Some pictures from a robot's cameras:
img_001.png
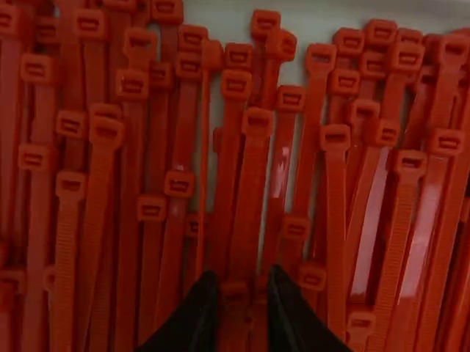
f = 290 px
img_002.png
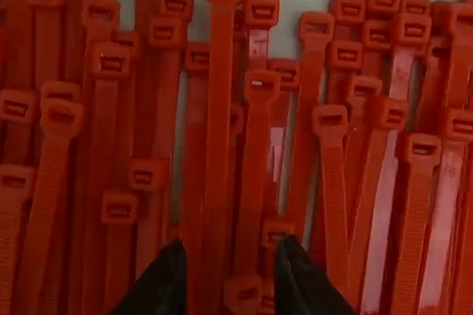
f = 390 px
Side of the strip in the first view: left.
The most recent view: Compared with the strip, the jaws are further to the left in the image.
